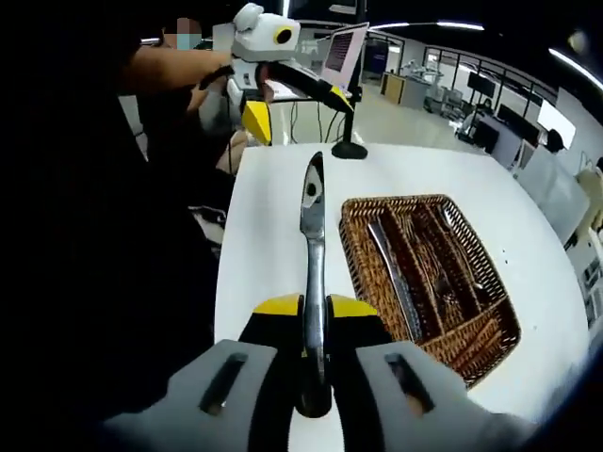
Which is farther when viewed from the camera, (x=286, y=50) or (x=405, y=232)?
(x=405, y=232)

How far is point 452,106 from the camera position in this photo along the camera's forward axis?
12.710 feet

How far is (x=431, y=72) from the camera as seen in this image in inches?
144.68

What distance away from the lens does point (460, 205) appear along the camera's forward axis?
1.377 feet

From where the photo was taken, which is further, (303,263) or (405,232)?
(405,232)

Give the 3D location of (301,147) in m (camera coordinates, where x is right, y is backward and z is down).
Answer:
(-0.029, -0.568, -0.186)

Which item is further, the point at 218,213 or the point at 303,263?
the point at 218,213

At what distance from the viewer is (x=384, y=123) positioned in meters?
3.01

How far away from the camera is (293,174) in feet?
1.54

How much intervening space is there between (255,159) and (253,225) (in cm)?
23.5

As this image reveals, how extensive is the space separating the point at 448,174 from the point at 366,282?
1.683ft

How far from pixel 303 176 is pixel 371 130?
271.0cm

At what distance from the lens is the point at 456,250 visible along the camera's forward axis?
0.31 m

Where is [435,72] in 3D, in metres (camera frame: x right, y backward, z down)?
(3.354, -3.635, -3.755)

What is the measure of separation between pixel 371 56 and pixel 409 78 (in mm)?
1743

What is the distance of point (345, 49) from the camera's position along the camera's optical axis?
1.619 ft

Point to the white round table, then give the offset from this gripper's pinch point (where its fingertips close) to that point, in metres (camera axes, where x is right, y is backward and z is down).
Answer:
(265, 217), offset (-0.099, -0.242, -0.043)

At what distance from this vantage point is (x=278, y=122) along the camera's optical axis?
2764mm
